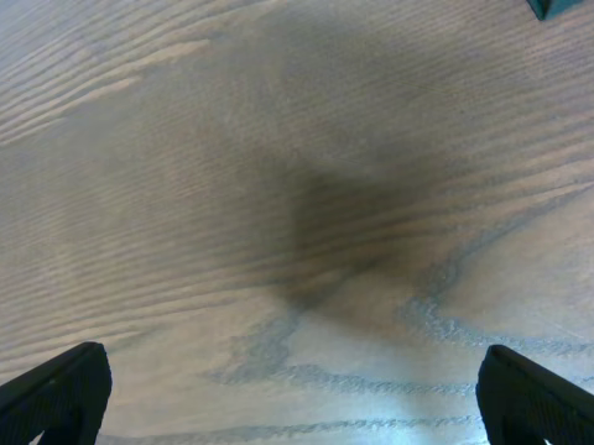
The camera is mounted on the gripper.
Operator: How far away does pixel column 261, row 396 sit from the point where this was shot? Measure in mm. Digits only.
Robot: 227
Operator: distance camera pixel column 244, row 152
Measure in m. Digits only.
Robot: 0.256
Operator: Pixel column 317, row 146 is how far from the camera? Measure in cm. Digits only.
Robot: 24.2
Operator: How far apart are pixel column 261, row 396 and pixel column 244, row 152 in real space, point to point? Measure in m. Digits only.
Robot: 0.147
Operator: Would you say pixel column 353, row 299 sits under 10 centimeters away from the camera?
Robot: no
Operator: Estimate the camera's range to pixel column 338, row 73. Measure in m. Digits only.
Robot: 0.246
